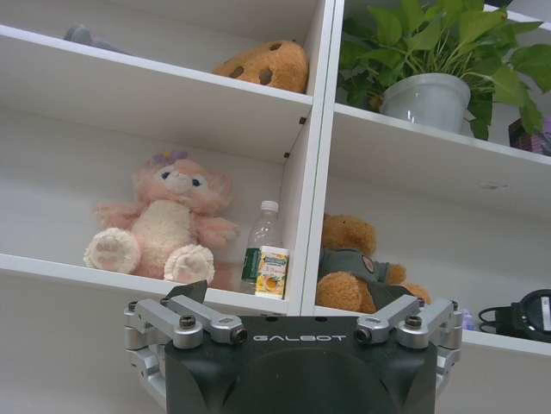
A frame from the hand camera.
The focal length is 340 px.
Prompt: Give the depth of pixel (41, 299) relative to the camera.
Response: about 0.625 metres

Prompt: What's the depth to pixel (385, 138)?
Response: about 0.628 metres

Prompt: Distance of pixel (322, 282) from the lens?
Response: about 0.516 metres

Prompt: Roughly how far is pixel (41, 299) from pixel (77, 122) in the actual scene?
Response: about 0.373 metres

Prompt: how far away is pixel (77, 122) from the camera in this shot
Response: about 0.726 metres

